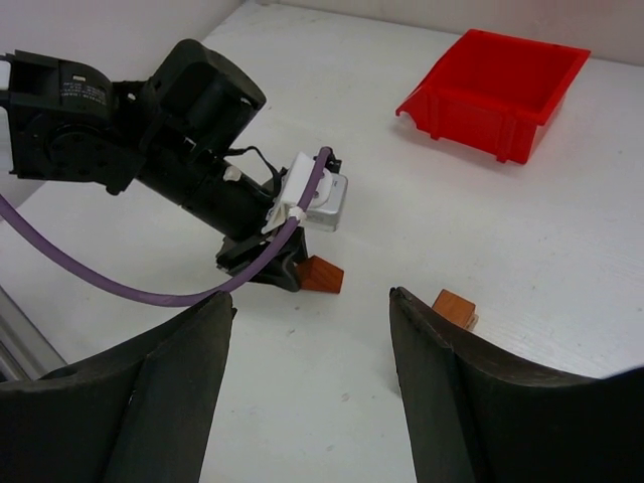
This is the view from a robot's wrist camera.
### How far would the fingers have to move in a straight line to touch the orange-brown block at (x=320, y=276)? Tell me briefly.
Distance from the claw tips to the orange-brown block at (x=320, y=276) is estimated at 278 mm.

